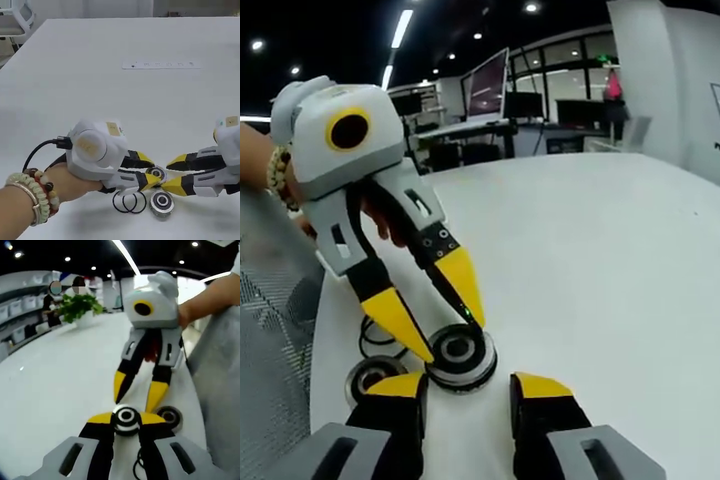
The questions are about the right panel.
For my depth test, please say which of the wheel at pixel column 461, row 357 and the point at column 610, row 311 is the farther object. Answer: The point at column 610, row 311
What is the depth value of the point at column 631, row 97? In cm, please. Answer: Around 155.5cm
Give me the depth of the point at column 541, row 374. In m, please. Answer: Around 0.125m
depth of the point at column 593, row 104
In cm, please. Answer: Around 233.2cm
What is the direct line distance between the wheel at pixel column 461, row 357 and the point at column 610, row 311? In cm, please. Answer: Around 12.4cm
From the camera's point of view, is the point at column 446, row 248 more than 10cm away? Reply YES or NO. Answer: YES
